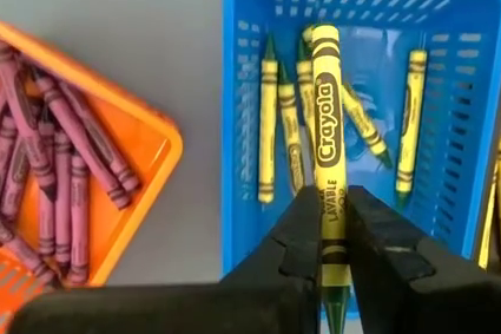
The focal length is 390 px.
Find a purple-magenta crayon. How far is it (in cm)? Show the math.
Pixel: (59, 106)
Edge pixels: (34, 67), (124, 206)
Span in the image = √((124 − 34)² + (206 − 67)²) = 166 px
True span ≈ 8.3 cm
Depth = focal length × true span / span in the image = 390 × 8.3 / 166 = 19.5 cm
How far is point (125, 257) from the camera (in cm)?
23.0
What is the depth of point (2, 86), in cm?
17.6
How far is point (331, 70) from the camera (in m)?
0.11
